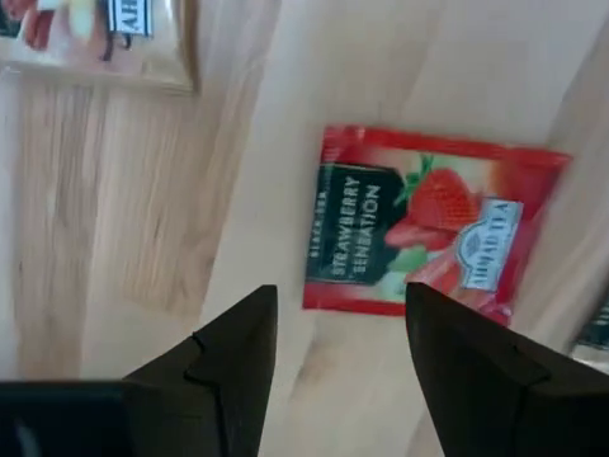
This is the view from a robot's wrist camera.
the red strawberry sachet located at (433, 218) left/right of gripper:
right
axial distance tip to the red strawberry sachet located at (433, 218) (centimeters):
3.3
